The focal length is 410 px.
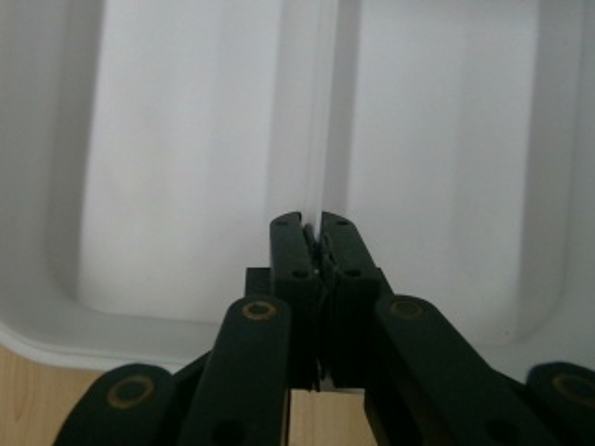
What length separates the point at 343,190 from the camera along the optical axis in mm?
183

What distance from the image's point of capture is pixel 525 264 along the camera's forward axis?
18.8 cm

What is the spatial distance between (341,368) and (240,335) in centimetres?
2.8

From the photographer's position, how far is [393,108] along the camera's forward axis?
0.609 feet

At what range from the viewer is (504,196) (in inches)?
7.40

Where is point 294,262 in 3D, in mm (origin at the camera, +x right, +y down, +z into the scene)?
(-1, 9, 88)

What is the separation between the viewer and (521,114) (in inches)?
7.44

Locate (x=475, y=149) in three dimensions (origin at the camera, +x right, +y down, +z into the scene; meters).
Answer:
(0.079, -0.033, 0.188)

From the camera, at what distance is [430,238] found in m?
0.186

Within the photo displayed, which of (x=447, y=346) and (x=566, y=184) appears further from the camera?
(x=566, y=184)

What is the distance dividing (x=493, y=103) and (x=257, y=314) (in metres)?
0.166

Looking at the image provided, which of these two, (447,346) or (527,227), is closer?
(447,346)

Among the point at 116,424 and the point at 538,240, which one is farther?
the point at 538,240

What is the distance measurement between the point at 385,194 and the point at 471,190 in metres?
0.039

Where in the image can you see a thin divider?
(326, 112)

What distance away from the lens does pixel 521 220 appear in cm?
18.8

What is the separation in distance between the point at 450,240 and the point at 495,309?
3.6 cm

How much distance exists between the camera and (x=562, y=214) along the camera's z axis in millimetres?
188
